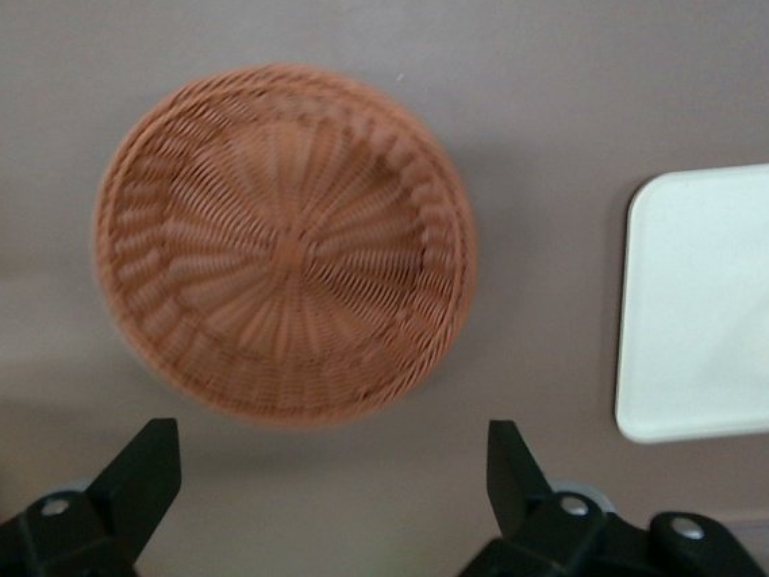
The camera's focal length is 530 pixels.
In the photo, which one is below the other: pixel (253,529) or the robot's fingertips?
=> pixel (253,529)
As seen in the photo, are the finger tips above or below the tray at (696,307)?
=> below
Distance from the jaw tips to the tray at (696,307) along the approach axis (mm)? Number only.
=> 312
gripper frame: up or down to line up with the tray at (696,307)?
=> down
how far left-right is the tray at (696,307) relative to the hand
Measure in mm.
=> 309 to the right
